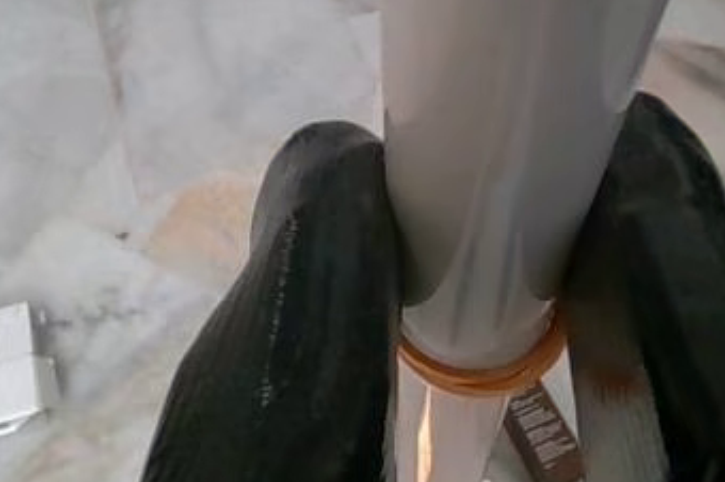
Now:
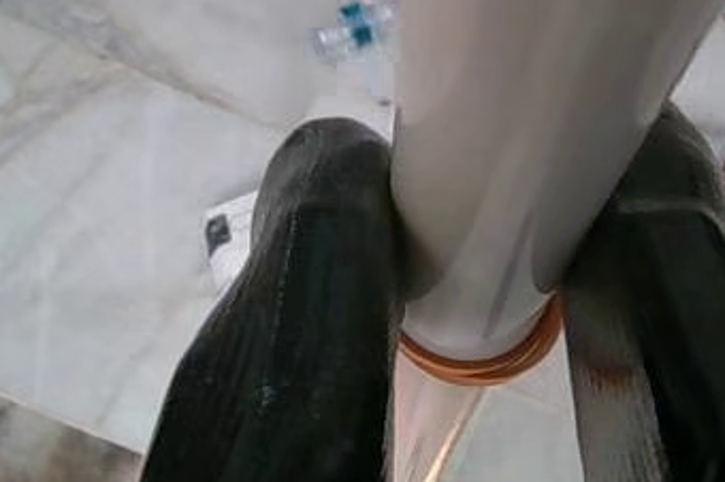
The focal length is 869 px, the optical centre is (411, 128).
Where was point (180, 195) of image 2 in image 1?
out of view
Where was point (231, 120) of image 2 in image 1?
out of view
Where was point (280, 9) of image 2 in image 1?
[28, 122]
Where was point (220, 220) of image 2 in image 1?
out of view
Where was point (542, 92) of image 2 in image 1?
moved
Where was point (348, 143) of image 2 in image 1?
on the gripper
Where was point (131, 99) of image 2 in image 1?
out of view
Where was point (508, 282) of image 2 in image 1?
on the gripper
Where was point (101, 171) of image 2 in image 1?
out of view
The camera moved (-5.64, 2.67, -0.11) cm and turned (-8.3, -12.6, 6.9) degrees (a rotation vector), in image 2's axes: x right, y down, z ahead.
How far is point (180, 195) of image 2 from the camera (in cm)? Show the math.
In image 1: out of view, so can't triangulate
Depth ≈ 86.8 cm
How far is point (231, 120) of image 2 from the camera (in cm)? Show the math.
In image 1: out of view, so can't triangulate
Depth ≈ 90.9 cm
